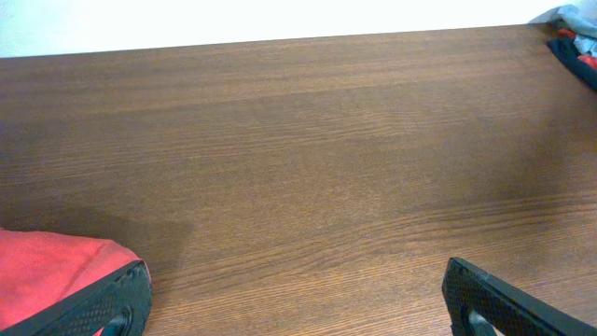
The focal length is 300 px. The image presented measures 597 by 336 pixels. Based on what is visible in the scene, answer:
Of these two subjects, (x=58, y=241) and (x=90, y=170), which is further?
(x=90, y=170)

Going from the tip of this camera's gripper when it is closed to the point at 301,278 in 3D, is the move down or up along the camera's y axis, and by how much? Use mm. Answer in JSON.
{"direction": "down", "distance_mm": 84}

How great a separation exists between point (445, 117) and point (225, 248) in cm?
38.5

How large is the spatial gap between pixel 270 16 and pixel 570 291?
0.568 m

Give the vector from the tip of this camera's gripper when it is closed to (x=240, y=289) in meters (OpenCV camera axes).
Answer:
(-0.061, 0.092, 0.219)

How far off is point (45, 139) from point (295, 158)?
13.24 inches

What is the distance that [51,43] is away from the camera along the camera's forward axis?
0.478 m

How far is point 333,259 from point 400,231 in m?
0.091

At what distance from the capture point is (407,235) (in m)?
0.361

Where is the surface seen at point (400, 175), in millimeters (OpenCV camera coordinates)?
(137, 10, 410)

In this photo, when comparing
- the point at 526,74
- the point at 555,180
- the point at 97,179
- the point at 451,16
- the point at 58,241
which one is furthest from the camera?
the point at 451,16

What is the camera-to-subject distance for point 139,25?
1.593 feet

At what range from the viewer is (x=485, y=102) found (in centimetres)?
50.6

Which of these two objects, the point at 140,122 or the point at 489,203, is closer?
the point at 489,203

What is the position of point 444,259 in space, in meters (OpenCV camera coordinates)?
(0.168, 0.104, 0.348)

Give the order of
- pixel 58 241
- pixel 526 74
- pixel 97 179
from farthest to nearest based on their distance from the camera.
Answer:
pixel 526 74, pixel 97 179, pixel 58 241

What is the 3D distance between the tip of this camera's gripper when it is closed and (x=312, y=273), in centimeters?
24.7

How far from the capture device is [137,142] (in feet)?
1.344

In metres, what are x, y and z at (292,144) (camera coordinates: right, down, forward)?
(-0.010, -0.034, 0.427)

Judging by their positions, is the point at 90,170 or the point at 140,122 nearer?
the point at 90,170

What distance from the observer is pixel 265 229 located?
0.353m

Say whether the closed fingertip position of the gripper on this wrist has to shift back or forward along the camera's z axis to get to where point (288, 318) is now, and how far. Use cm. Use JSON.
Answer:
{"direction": "forward", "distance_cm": 20.7}

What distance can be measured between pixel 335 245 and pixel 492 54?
1.691 feet

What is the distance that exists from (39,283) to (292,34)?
50.6 centimetres

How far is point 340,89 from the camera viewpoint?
1.633 ft

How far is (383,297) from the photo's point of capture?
12.61 inches

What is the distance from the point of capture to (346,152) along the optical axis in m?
0.425
